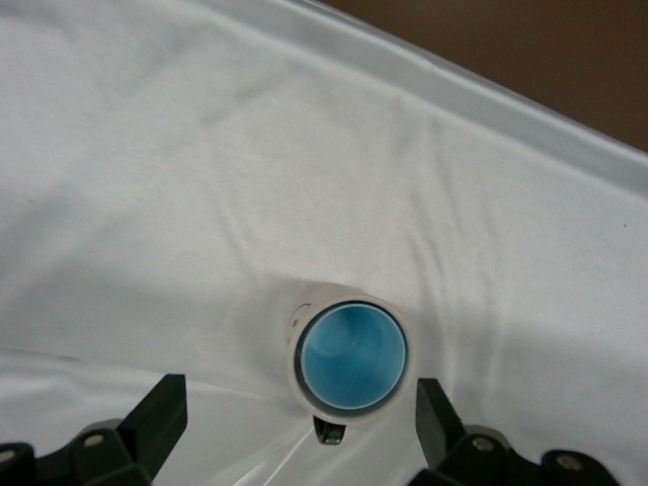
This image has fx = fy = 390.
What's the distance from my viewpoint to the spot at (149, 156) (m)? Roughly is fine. 0.33 metres
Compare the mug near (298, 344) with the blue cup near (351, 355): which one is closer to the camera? the mug
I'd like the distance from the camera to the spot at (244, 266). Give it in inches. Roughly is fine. 14 inches
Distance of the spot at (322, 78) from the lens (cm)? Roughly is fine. 35 centimetres
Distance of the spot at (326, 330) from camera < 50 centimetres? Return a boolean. true
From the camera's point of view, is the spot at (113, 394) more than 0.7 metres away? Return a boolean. false
